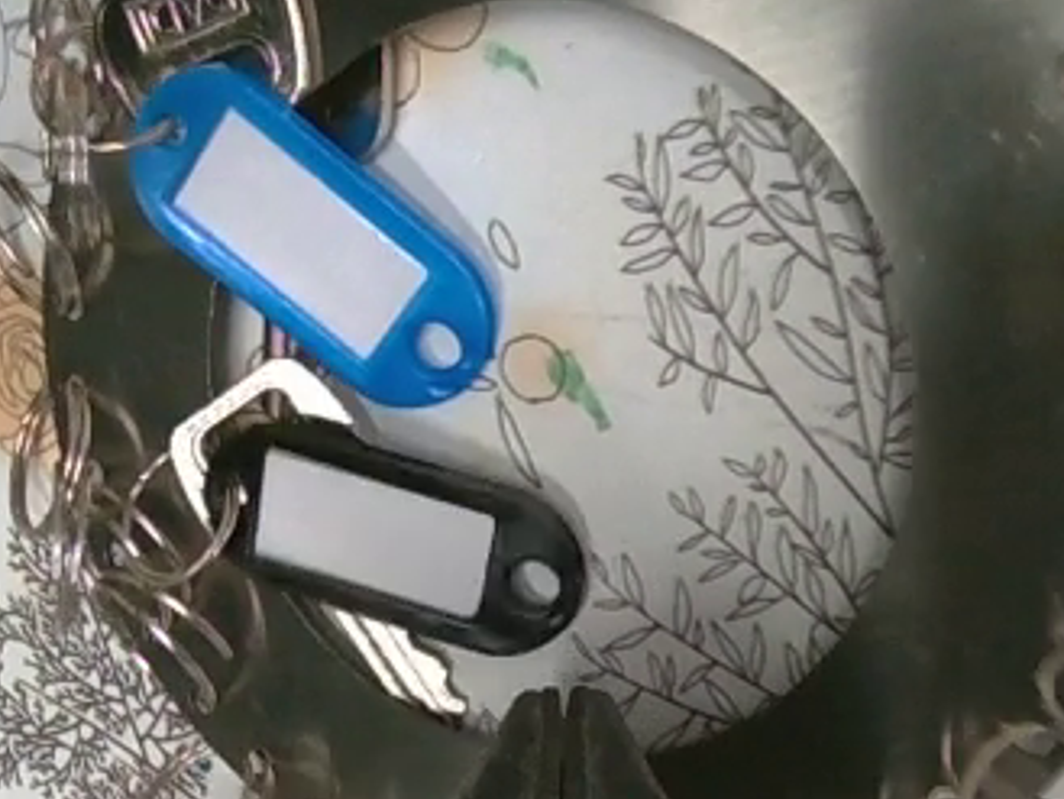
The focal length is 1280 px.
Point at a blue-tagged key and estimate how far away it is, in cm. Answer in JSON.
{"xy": [247, 192], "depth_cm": 14.8}
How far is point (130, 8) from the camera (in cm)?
15.2
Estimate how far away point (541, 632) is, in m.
0.15
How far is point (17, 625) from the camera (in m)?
0.19
